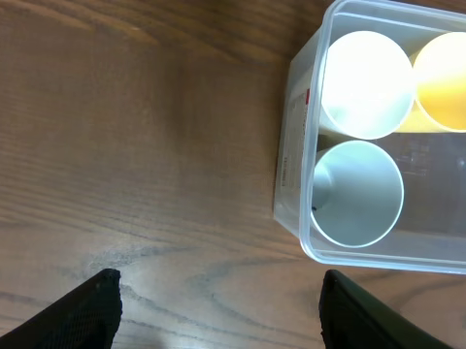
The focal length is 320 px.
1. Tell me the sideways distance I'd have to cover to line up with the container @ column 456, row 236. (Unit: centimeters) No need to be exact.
Maybe 26 centimeters right.
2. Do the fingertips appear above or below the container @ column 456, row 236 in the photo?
The fingertips appear below the container @ column 456, row 236 in the photo.
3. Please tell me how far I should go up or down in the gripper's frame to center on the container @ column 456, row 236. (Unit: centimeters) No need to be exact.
It's 14 centimeters down.
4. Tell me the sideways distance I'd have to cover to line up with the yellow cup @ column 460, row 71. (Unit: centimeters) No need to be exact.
Maybe 20 centimeters right.
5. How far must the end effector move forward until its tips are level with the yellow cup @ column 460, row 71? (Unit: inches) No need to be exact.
Close to 8 inches.
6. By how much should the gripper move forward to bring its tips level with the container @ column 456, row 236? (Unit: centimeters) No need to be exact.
Roughly 20 centimeters ahead of the tips.
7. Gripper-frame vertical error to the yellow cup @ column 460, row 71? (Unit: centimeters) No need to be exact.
Go 4 centimeters up.
